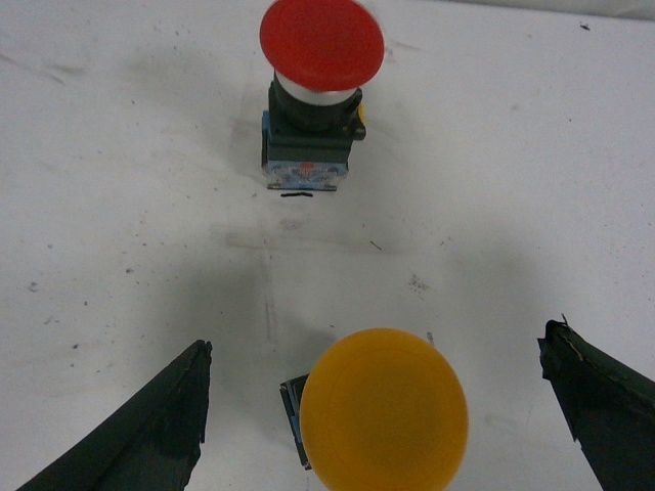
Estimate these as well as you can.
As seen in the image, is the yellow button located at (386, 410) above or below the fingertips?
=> In the image, the yellow button located at (386, 410) is below the fingertips.
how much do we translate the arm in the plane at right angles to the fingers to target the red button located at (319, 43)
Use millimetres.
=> 11 millimetres to the left and 63 millimetres up to line up with the red button located at (319, 43).
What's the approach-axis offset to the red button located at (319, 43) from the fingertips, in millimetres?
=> Around 60 millimetres to go.
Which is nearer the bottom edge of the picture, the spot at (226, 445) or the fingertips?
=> The spot at (226, 445) is closer to the bottom edge than the fingertips.
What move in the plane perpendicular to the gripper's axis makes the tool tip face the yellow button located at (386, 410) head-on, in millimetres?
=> 4 millimetres to the right and 3 millimetres down.
